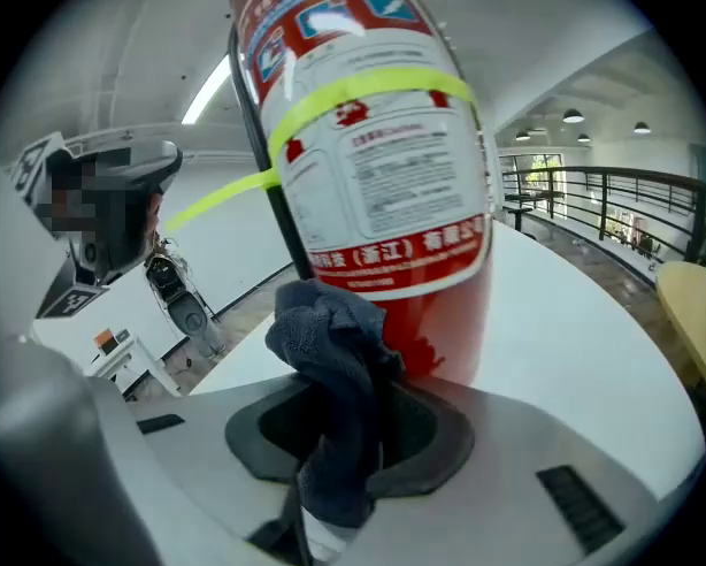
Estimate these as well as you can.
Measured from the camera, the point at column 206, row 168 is 2.402 meters away.
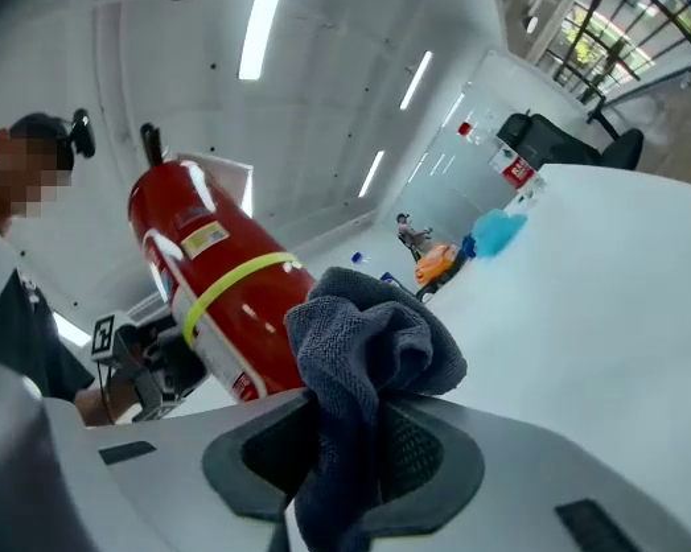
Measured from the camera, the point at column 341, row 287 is 0.096 meters away.
